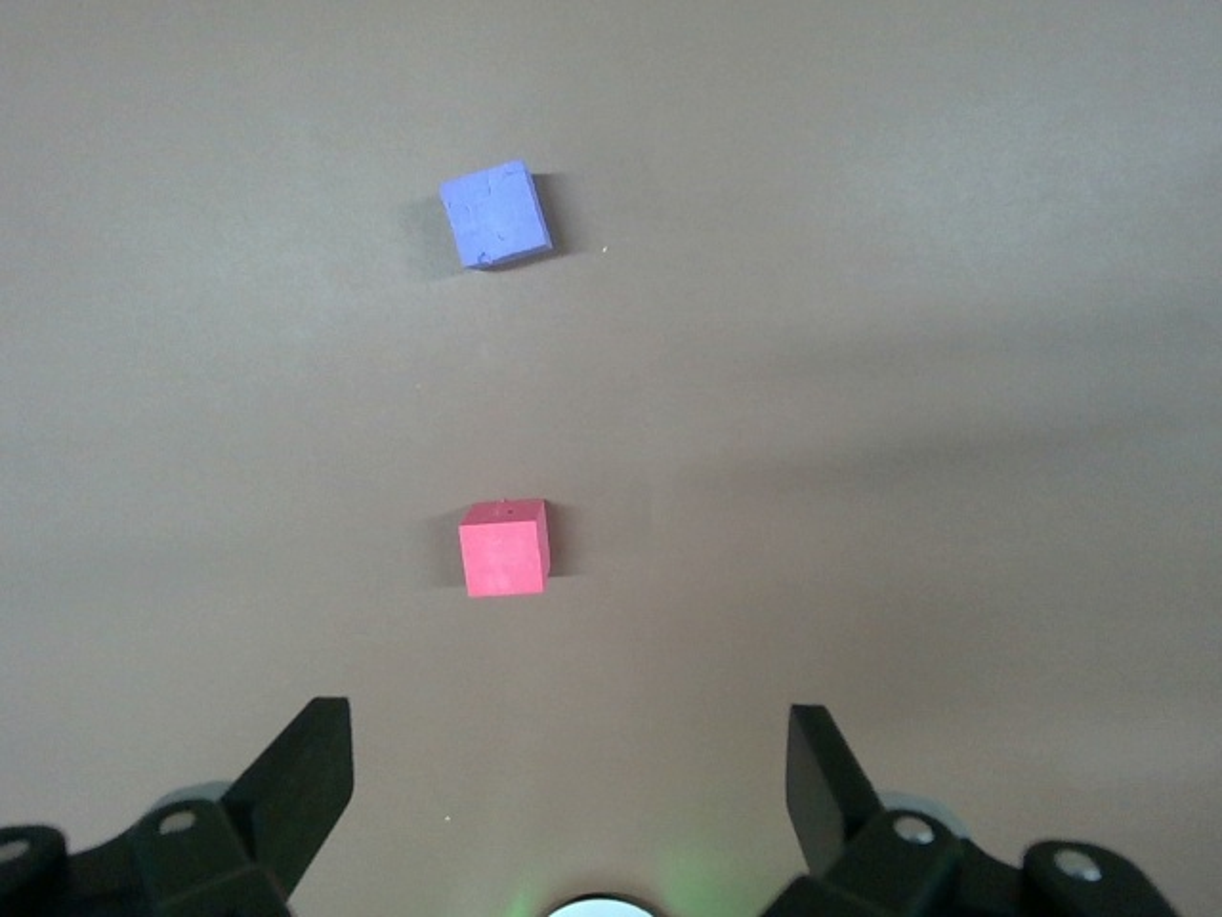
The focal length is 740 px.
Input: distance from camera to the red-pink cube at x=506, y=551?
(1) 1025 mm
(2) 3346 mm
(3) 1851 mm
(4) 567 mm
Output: 4
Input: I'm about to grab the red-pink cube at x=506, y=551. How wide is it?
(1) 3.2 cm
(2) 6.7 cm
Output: 2
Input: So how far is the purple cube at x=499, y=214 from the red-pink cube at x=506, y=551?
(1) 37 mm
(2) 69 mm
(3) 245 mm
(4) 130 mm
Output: 3
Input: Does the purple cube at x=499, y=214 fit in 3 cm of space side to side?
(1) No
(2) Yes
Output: 1
